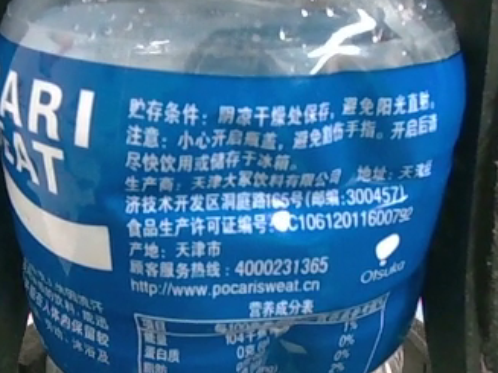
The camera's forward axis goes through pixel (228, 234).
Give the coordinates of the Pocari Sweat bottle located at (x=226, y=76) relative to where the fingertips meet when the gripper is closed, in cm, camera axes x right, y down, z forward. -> -0.1, -3.4, -9.3
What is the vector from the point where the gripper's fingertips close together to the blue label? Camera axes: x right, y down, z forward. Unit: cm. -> -0.2, -1.9, -8.7
